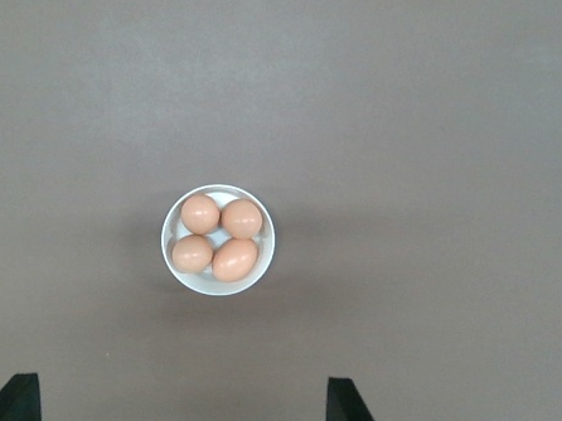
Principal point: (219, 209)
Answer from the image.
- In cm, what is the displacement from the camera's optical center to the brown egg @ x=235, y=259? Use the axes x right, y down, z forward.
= 1.6, 5.1, 51.1
